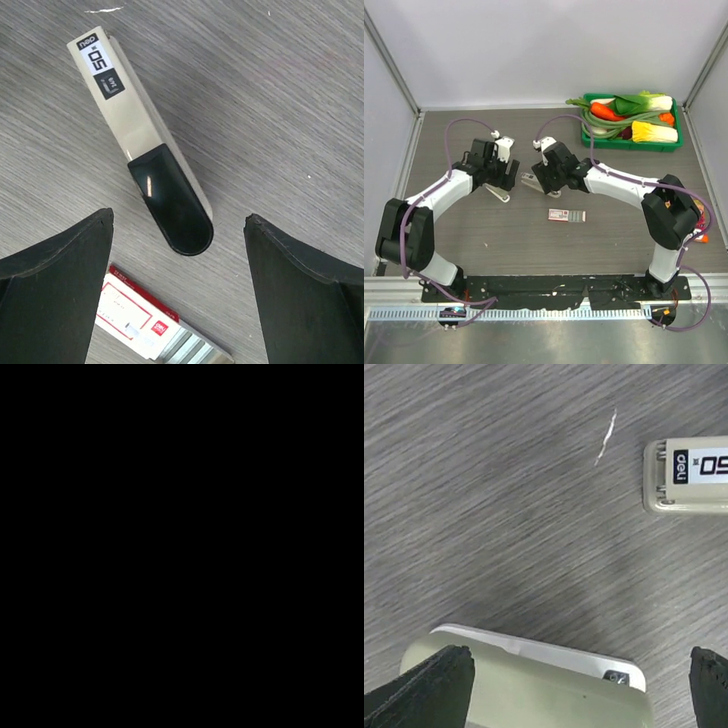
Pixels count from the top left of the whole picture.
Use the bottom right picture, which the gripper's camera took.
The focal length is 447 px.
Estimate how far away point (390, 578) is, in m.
0.207
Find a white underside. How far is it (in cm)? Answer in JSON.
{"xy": [548, 652], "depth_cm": 21.3}
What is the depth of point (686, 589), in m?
0.213
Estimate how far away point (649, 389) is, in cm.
19.7
